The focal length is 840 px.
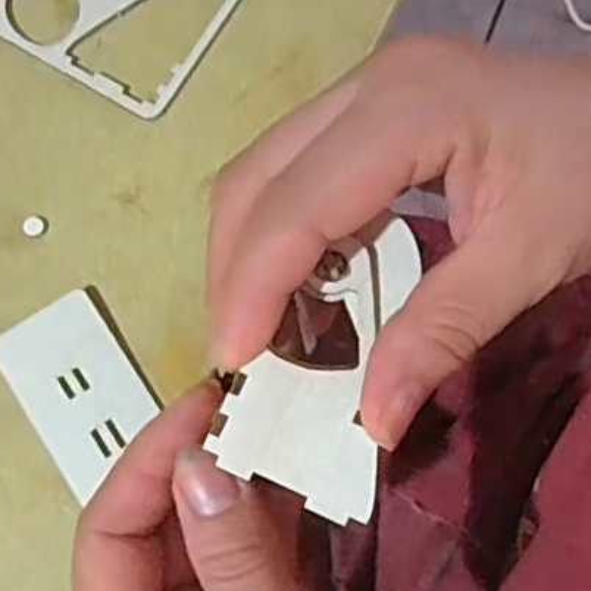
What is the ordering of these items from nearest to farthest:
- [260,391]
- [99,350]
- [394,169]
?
[394,169] → [260,391] → [99,350]

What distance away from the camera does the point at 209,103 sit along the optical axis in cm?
37.0

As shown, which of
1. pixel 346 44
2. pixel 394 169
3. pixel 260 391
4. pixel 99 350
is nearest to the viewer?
pixel 394 169

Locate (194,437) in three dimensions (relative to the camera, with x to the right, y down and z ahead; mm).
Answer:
(-27, 38, 224)

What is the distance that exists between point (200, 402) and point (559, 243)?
10.2cm

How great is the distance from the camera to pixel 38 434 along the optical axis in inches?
13.01

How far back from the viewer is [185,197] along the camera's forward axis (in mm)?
359

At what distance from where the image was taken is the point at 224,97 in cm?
37.0

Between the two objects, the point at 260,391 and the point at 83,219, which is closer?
the point at 260,391

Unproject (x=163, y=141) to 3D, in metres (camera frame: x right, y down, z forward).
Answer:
(-0.057, -0.066, 0.365)

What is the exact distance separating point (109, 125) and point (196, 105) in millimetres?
39

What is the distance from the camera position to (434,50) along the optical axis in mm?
201

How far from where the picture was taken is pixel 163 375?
1.099 ft

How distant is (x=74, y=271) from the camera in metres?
0.351

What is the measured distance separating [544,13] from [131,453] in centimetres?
114.2

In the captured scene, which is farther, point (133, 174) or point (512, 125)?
point (133, 174)

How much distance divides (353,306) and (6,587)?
190 millimetres

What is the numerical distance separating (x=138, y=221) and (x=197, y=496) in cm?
16.4

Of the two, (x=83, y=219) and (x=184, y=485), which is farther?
(x=83, y=219)

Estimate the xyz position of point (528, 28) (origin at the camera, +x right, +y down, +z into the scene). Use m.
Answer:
(0.328, -0.376, 1.212)

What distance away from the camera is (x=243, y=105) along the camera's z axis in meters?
0.368

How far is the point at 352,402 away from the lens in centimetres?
22.3

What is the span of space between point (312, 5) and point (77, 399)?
0.203 m
